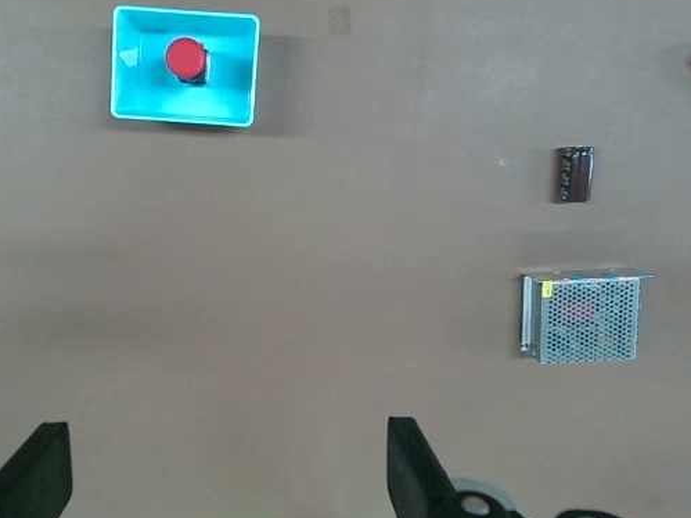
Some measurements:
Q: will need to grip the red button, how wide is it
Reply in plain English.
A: The width of the red button is 41 mm.
